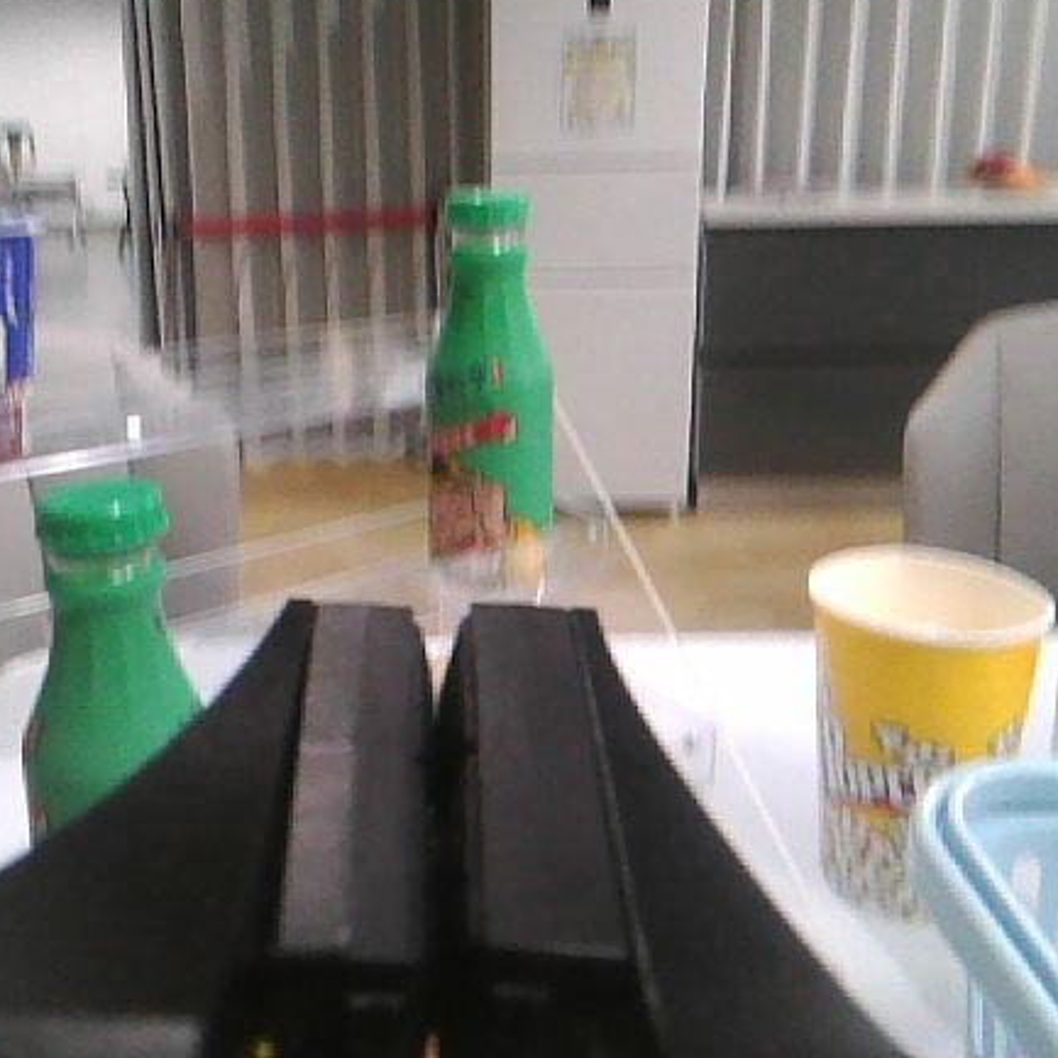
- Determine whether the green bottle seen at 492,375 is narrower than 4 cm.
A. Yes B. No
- B.
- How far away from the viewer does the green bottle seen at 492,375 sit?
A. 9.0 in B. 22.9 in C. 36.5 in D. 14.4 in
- B.
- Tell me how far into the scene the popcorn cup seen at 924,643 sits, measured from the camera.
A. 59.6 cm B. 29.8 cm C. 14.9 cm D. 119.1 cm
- A.
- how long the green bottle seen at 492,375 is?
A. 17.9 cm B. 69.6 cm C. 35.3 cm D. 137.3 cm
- A.
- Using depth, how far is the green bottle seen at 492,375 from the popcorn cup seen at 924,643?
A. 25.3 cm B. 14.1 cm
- A.
